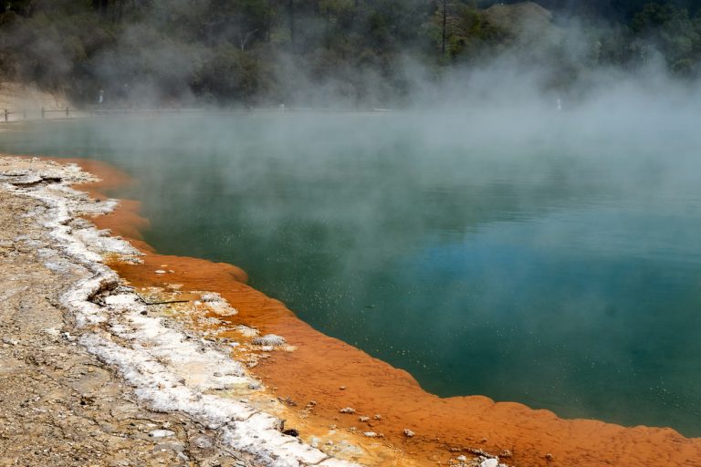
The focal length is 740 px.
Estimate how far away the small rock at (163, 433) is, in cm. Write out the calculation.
Opposite edges: (148, 433), (175, 433)
Real size ≈ 13.9 cm
Size in pixels = 175 - 148 = 27 px
Distance = focal length × real size / size in pixels = 740 × 13.9 / 27 = 381.0 cm
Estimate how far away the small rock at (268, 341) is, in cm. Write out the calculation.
Opposite edges: (252, 340), (285, 341)
Real size ≈ 25.1 cm
Size in pixels = √((285 - 252)² + (341 - 340)²) = 33 px
Distance = focal length × real size / size in pixels = 740 × 25.1 / 33 = 562.8 cm
